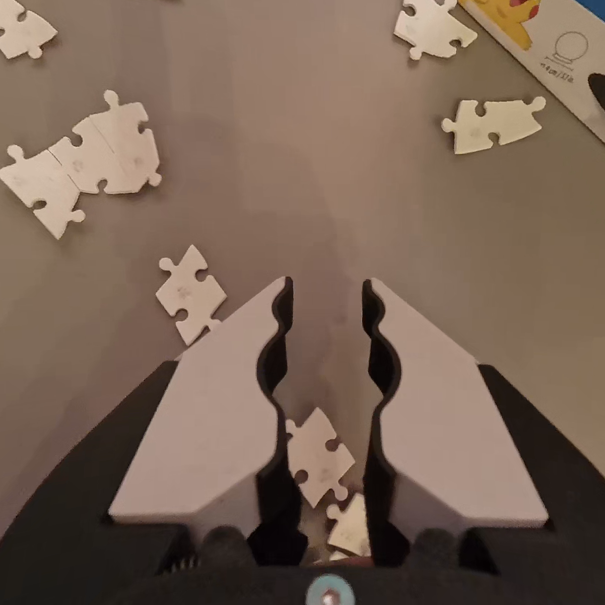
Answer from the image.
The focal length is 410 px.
- How do pixel 126,511 and pixel 545,97 compare, which is closer to the camera?
= pixel 126,511
- How far off is pixel 404,195 from whoever took this picture? I need it in inches. Leave out the unit.
= 7.2
- How far into the scene is pixel 63,443, counting from the camera? I need it in inches. Leave out the unit.
= 7.0
- From where this photo was taken, how far away is pixel 509,82? I need it in inches. Leave out the unit.
= 7.4
- which of pixel 62,534 and pixel 226,185 does the camera see from farther away
= pixel 226,185
- Distance, pixel 404,195 to pixel 509,82? I need it in inches. Leave out the unit.
= 2.9
